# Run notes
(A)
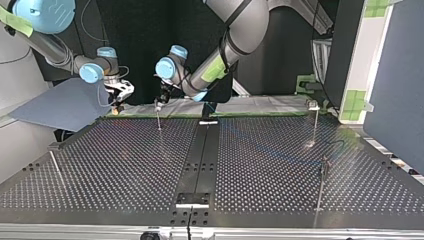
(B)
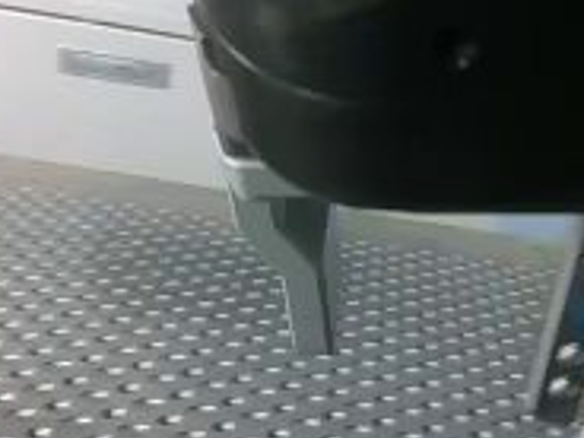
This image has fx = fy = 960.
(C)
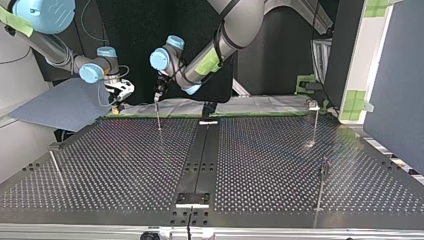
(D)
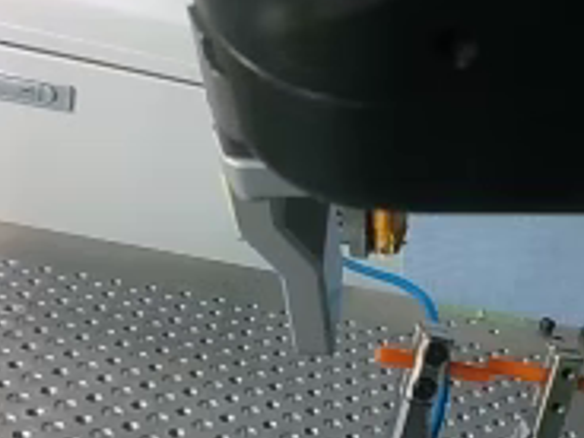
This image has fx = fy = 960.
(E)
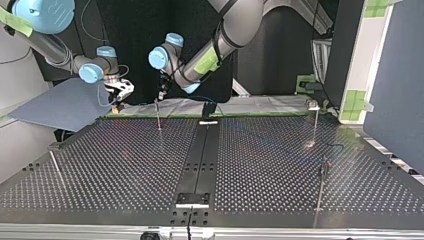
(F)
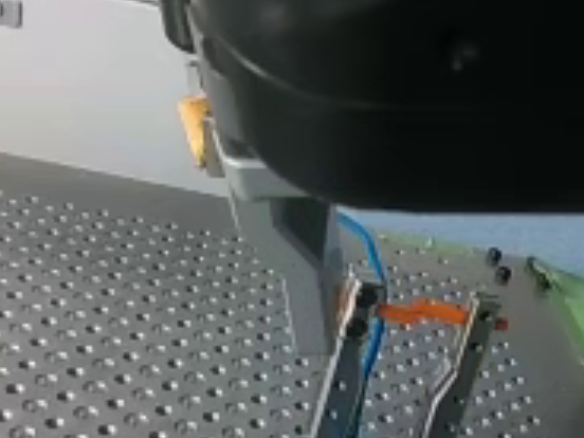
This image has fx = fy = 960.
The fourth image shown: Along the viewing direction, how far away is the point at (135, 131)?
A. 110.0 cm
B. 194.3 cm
A. 110.0 cm
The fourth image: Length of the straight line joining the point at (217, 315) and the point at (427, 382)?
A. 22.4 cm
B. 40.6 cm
B. 40.6 cm
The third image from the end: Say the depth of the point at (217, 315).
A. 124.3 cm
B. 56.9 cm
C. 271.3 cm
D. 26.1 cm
B. 56.9 cm
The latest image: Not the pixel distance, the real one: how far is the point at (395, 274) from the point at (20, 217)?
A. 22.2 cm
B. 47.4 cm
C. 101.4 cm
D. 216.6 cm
A. 22.2 cm
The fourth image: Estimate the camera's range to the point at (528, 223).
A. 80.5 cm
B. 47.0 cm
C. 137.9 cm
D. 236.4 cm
A. 80.5 cm
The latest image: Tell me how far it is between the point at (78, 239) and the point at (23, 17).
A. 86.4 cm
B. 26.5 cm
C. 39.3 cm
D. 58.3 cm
D. 58.3 cm
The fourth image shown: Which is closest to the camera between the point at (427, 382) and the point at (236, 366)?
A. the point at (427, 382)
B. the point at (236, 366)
A. the point at (427, 382)
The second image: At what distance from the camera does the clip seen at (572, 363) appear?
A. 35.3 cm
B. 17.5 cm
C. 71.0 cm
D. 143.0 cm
B. 17.5 cm
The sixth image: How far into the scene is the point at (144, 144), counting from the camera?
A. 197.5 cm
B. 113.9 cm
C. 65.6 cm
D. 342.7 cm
B. 113.9 cm
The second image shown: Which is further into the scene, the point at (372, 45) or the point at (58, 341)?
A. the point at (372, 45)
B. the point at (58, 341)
B. the point at (58, 341)
